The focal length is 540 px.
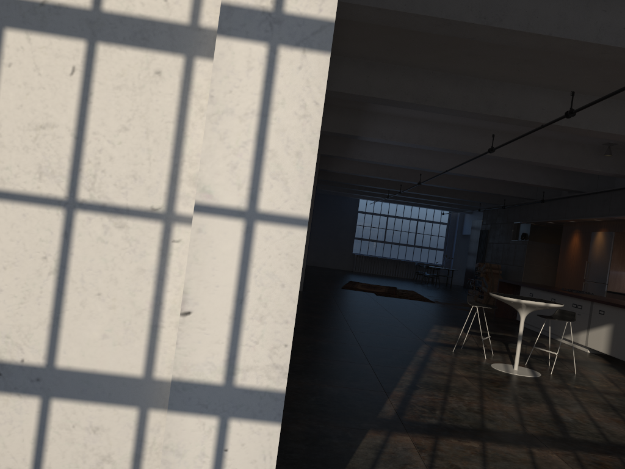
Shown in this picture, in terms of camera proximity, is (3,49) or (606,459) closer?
(3,49)

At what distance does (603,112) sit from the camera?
794 centimetres

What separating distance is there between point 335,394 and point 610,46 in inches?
159

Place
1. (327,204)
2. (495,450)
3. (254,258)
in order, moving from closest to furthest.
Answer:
(254,258) < (495,450) < (327,204)

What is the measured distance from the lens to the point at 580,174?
45.7 feet

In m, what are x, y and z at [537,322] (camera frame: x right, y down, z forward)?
(4.28, 1.61, 11.46)

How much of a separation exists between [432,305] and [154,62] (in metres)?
13.1

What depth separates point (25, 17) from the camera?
1.97 meters

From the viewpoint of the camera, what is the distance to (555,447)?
4166 millimetres

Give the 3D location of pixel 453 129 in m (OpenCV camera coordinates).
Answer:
(2.34, -2.33, 10.75)

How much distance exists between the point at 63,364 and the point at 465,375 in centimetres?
509

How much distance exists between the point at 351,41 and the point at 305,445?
533cm

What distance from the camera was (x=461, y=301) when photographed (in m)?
17.1

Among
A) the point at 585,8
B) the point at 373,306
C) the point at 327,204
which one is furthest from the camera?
the point at 327,204

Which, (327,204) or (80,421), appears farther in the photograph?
(327,204)

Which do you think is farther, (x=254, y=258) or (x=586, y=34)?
(x=586, y=34)

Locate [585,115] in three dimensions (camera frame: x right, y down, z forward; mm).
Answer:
(3667, -1924, 7929)

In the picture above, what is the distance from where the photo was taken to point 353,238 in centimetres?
2672

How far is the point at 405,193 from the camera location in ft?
69.7

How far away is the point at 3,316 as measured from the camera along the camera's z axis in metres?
1.99

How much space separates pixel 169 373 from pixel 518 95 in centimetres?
720

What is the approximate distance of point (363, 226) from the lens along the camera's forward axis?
2685cm

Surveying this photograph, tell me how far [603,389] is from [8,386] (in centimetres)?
652
